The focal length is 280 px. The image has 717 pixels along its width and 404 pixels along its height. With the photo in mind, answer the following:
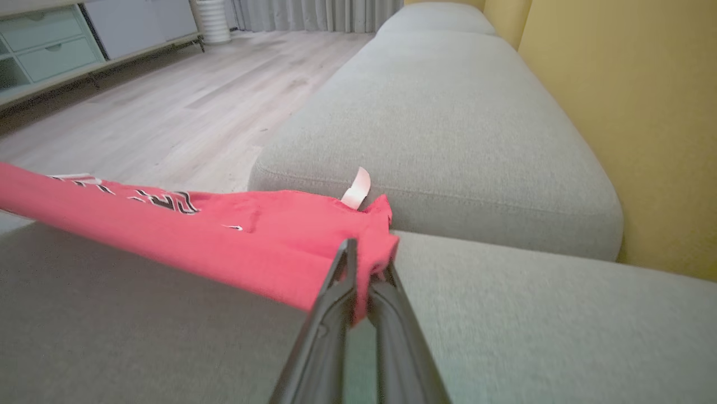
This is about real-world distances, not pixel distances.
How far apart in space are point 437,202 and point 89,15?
7.741 ft

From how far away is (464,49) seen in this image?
0.794 m

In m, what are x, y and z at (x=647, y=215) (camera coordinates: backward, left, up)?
(-0.346, -0.379, 0.012)

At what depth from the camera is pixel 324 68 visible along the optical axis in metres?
1.956

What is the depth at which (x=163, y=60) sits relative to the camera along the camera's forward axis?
2.246 m

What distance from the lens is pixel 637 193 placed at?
1.194 feet

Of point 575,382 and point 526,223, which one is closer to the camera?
point 575,382

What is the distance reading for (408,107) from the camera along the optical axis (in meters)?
0.476

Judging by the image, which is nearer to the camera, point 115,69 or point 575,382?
point 575,382

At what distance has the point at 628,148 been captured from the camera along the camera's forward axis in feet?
1.292

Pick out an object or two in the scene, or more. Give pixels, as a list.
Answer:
- small white tag (357,190)

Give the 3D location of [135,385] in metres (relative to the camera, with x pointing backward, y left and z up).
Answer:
(-0.151, 0.127, -0.092)

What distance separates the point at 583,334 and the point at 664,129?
348 millimetres

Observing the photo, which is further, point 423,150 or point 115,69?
point 115,69

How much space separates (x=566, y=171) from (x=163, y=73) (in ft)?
8.348

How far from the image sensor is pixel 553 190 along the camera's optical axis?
34.5 cm

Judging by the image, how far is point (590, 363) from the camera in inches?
6.53

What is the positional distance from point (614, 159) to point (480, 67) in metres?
0.386
